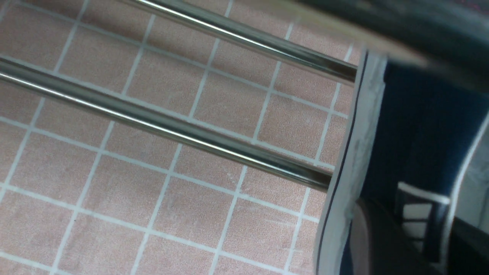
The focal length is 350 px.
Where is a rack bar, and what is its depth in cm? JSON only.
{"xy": [177, 10], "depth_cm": 24.8}
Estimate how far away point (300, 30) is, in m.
0.264
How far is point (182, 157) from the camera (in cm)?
24.0
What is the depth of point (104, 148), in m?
0.236
